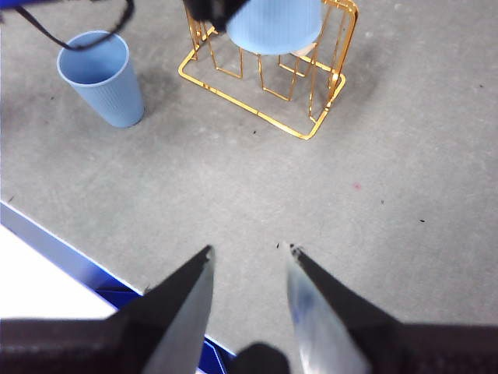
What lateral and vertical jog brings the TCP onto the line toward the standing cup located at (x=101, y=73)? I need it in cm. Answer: left by 20.2, up by 4.2
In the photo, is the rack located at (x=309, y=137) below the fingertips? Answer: no
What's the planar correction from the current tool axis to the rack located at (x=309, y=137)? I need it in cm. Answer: right by 7.5, down by 4.2
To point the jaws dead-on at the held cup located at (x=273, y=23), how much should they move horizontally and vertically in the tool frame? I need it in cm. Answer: right by 1.5, up by 9.2
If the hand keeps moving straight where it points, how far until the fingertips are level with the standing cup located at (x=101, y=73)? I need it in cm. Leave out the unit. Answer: 38.2
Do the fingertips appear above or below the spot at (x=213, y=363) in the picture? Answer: above
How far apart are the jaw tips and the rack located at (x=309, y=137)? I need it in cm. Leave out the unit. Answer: 38.5
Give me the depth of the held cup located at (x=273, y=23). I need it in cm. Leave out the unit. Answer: 30.3
